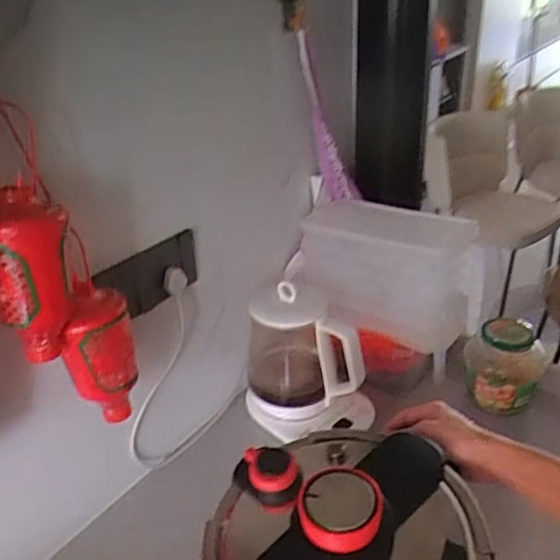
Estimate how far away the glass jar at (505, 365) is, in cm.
96.8
